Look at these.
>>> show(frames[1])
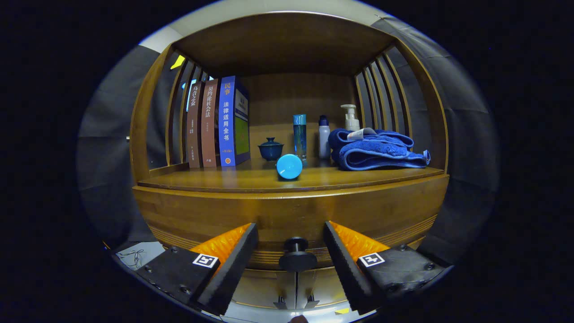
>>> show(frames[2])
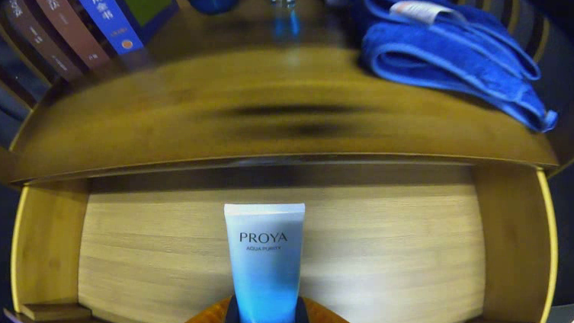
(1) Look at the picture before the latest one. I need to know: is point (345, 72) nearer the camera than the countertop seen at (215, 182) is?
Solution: No.
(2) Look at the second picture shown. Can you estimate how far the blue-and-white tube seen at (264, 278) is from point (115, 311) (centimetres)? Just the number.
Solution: 25.4
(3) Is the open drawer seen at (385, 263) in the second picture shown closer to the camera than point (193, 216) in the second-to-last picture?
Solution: No.
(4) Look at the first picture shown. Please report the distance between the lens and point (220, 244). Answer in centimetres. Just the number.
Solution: 9.0
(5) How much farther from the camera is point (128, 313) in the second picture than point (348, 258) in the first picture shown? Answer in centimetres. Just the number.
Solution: 11.9
